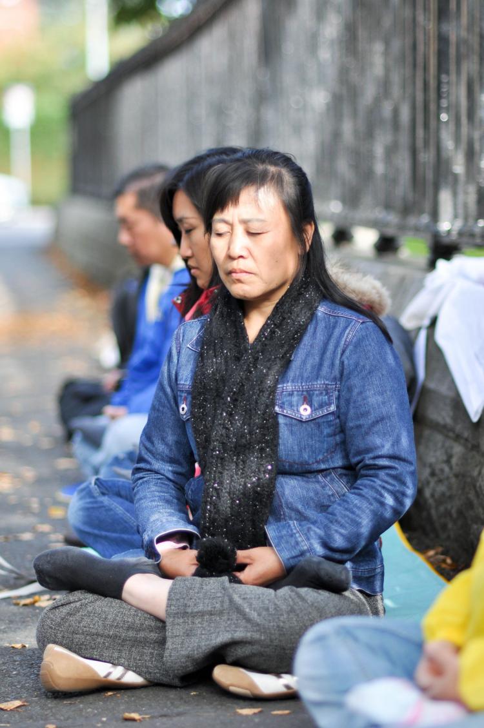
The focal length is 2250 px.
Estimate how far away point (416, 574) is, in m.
8.612
